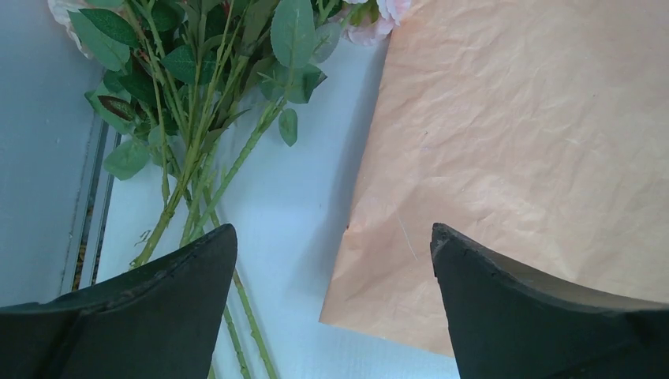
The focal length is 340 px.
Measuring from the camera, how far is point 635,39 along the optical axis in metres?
0.296

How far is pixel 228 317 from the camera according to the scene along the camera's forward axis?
26.4 cm

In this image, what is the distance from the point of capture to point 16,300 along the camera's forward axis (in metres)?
0.281

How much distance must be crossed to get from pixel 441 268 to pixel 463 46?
0.793 feet

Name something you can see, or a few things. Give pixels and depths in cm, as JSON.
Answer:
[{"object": "flowers", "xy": [197, 118], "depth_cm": 25.9}, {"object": "metal rail", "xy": [91, 197], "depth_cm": 33.3}, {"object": "paper", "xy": [521, 158], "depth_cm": 28.1}]

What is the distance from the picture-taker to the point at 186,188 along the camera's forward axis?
0.856ft

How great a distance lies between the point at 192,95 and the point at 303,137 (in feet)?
0.303

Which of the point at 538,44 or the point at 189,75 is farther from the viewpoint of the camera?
the point at 538,44

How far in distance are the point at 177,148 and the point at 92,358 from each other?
0.800 feet

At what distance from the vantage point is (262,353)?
260 mm

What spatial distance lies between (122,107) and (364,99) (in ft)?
0.643

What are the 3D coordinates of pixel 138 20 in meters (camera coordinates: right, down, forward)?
(-0.152, -0.131, 0.258)

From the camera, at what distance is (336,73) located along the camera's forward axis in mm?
299

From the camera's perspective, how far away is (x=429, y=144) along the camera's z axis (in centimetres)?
28.6

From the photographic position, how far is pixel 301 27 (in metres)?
0.239

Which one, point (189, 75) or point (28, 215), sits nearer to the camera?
point (189, 75)

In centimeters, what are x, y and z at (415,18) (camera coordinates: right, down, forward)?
(7.2, -15.7, 30.7)
